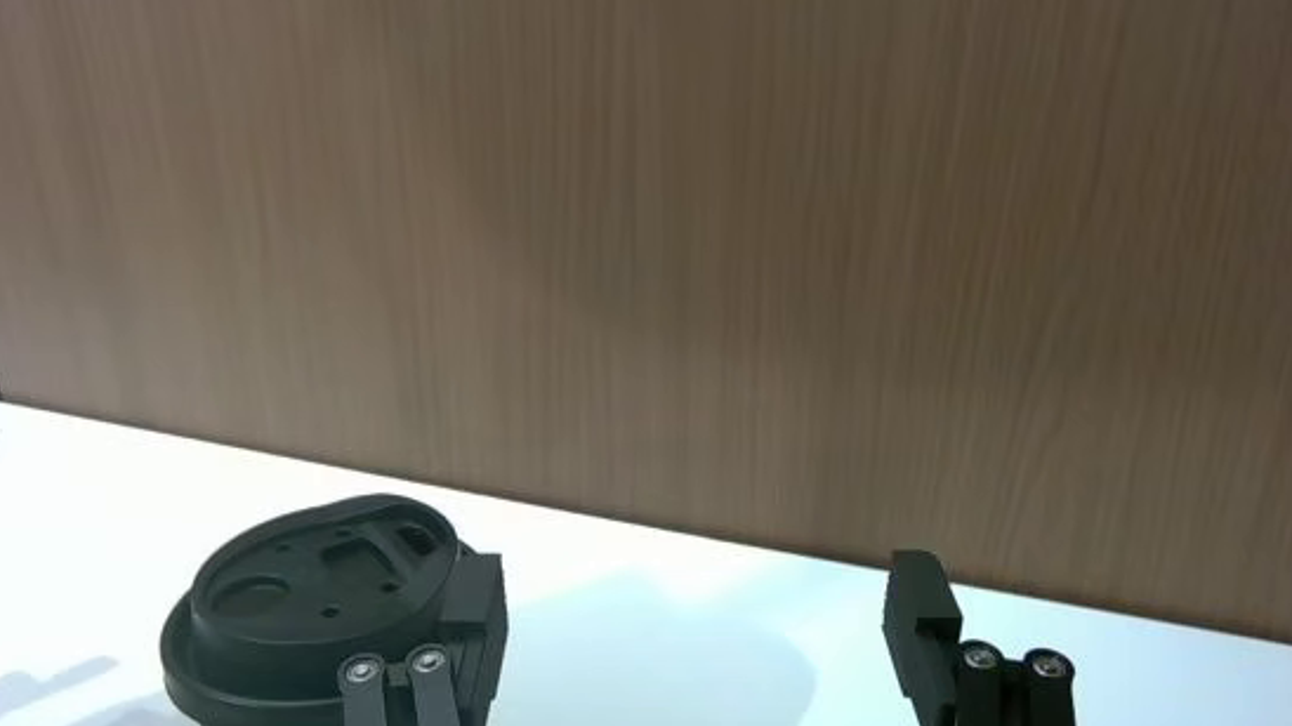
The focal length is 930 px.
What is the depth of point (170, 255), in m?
0.526
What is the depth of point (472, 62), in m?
0.422
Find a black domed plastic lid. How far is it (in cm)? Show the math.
Position in the image: (317, 585)
Opposite edges: (176, 704), (432, 512)
Apparent size = sqrt((432 - 176)^2 + (704 - 512)^2) = 320 px
True size ≈ 8.3 cm
Distance = focal length * true size / apparent size = 930 * 8.3 / 320 = 24.1 cm
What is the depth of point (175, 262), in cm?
52.8
